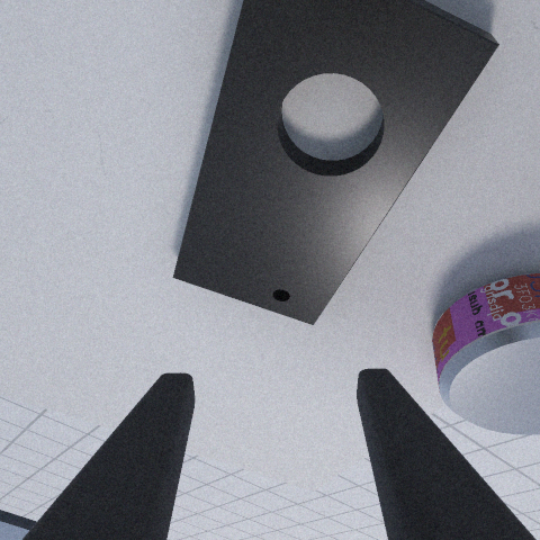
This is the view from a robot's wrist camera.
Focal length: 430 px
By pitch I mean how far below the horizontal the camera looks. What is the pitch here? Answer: 46 deg
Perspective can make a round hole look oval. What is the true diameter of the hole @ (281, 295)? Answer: 0.8 cm
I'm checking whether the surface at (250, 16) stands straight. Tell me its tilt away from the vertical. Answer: 90 deg
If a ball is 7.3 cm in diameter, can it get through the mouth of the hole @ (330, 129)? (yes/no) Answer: No
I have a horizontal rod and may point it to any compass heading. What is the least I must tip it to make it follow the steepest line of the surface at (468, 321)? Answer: 90 deg
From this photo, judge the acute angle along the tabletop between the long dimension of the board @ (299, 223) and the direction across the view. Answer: 72 deg
